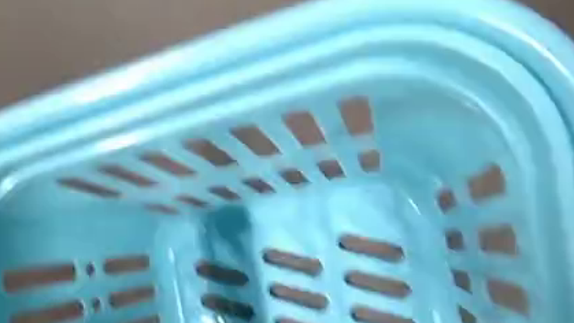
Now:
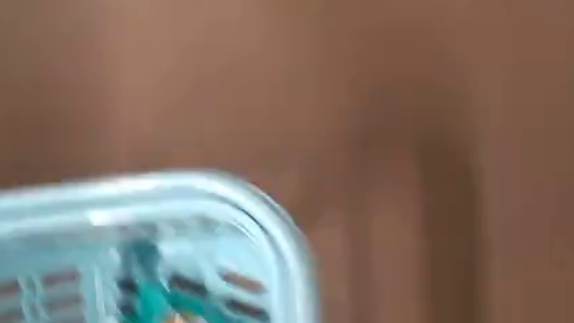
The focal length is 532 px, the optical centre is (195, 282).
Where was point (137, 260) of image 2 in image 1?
[222, 236]
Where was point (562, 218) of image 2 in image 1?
out of view
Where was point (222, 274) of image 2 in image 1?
[341, 241]
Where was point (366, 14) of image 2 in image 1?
out of view
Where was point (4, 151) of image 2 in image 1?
hidden
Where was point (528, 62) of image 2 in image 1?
out of view
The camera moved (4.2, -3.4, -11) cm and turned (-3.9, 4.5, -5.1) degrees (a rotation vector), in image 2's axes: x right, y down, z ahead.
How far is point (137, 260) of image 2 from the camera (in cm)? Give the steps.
In image 1: (222, 236)
Lens distortion: small
Corrected for the turn = (222, 236) rotated by (3.9, -4.5, 5.1) degrees = (186, 200)
Shift in y = 200 - 260 = -60 px
Pixels from centre = 200 - 282 = -82 px
Depth = (focal length · move down - pixels from centre · move ahead) / shift = (532 · (-3.4) - (-82) · (-11)) / (-60) = (-1808.8 - 902) / (-60) = -2710.8 / (-60) = 45.2 cm
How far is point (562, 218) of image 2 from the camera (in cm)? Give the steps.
In image 1: out of view, so can't triangulate
Depth ≈ 35.8 cm
